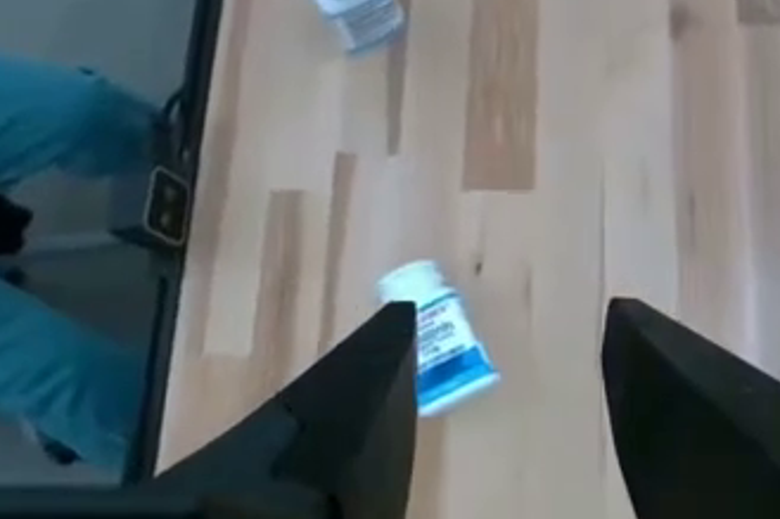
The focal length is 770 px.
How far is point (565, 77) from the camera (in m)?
0.515
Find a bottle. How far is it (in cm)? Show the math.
Pixel: (456, 368)
Edge pixels: (398, 272), (462, 399)
Size in the image = sqrt((462 - 398)^2 + (399 - 272)^2) = 142 px
True size: about 8.2 cm
Depth = focal length * true size / size in the image = 770 * 8.2 / 142 = 44.5 cm
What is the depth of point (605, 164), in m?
0.493
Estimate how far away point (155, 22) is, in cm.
140.9
